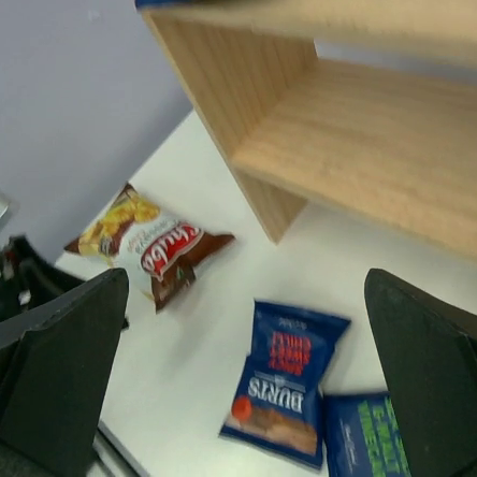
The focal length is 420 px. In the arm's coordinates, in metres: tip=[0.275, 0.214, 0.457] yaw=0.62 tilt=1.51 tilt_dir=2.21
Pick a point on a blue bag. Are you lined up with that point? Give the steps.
Blue bag: pixel (274, 415)
Where the gripper would land if it went straight down: (369, 449)
Offset right in the picture ≈ -0.111 m
Offset up in the picture ≈ 0.045 m
Picture right, in the arm's axes = (cos(yaw), sin(yaw)) = (cos(0.62), sin(0.62)) = (0.814, 0.581)
Picture up, in the arm's axes = (-sin(yaw), cos(yaw)) = (-0.581, 0.814)
Move = offset right × picture right + offset up × picture up = -0.111 × (0.814, 0.581) + 0.045 × (-0.581, 0.814) = (-0.116, -0.028) m
Target = tip + move = (0.275, 0.214) + (-0.116, -0.028) = (0.159, 0.186) m
Length of the move = √((-0.116)² + (-0.028)²) = 0.119 m
Lined up (within 0.02 m)? 0.119 ≥ 0.02, so no
